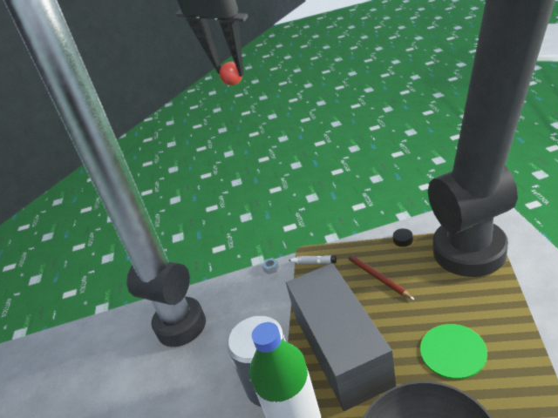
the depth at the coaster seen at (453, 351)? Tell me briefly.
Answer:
Looks like 67.6 cm.
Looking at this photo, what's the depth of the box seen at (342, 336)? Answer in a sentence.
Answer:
The depth is 64.3 cm.
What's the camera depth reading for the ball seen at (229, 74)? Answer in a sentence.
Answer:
The camera is 85.7 cm from the ball seen at (229, 74).
